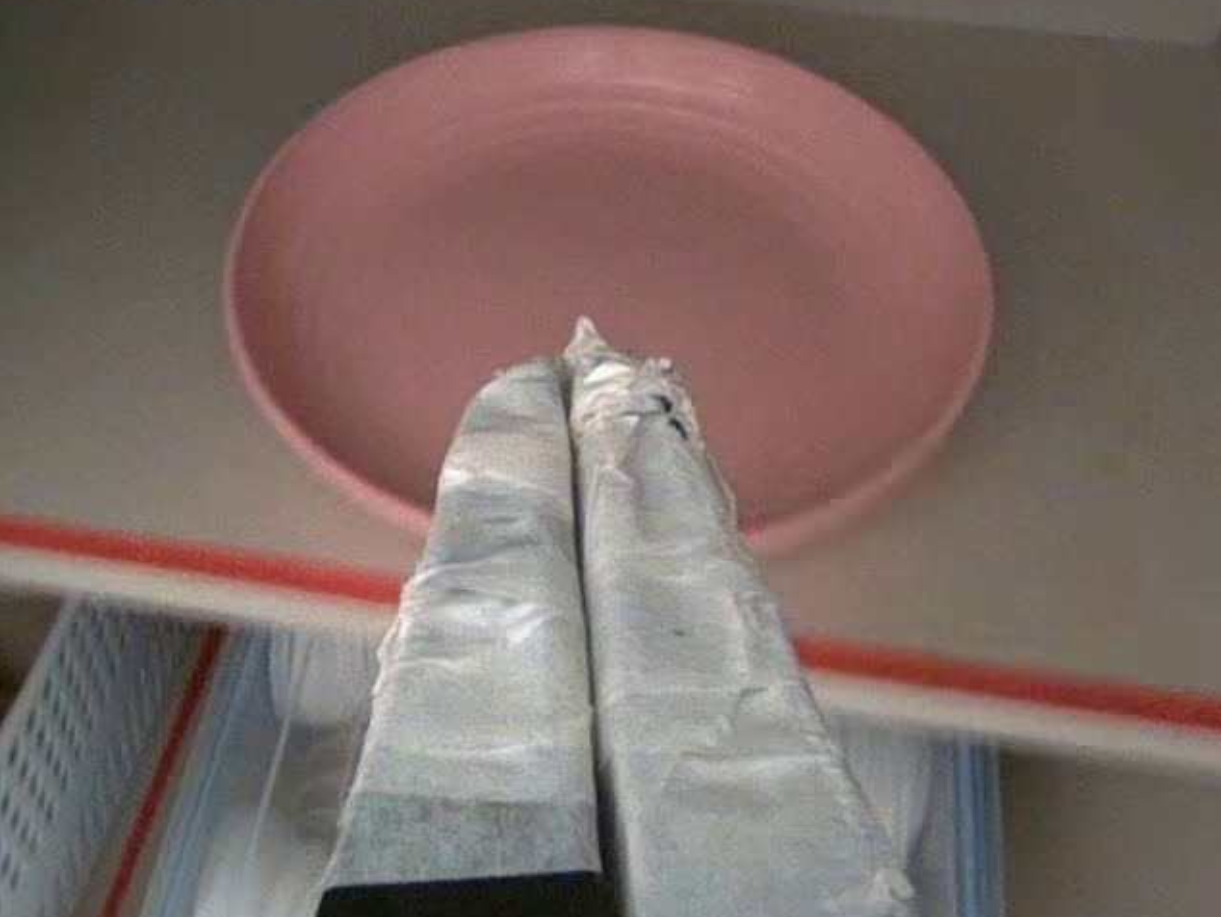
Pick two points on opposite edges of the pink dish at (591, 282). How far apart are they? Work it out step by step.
Actual size ~ 20.3 cm
Edges: (229, 259), (990, 309)
Size in pixels = sqrt((990 - 229)**2 + (309 - 259)**2) = 763 px
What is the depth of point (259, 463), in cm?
33.8
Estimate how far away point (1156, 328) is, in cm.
34.8
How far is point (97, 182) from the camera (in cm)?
41.2
